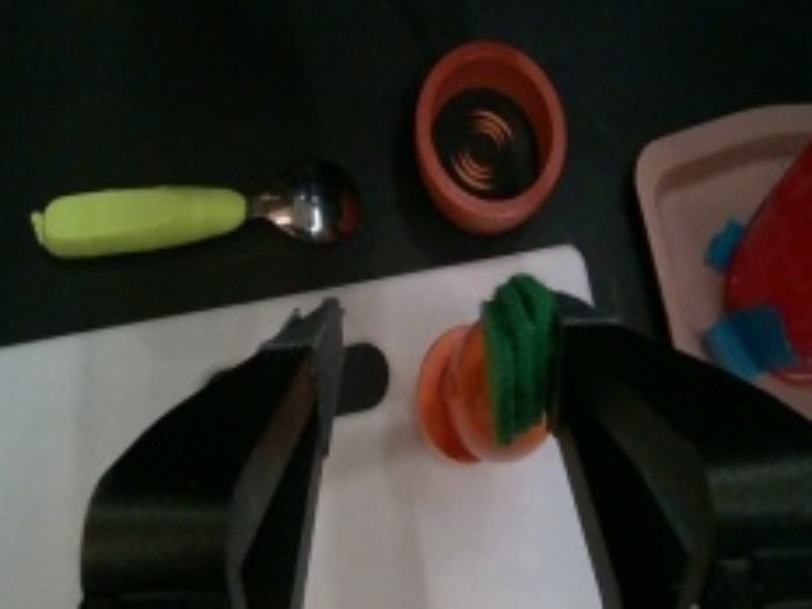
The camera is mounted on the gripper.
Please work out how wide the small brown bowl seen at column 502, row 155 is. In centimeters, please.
6.7cm
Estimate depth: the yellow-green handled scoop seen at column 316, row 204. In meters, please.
0.256m
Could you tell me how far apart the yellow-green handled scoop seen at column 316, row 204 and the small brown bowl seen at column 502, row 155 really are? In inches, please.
3.5in
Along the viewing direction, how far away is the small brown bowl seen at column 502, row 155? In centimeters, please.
26.0cm
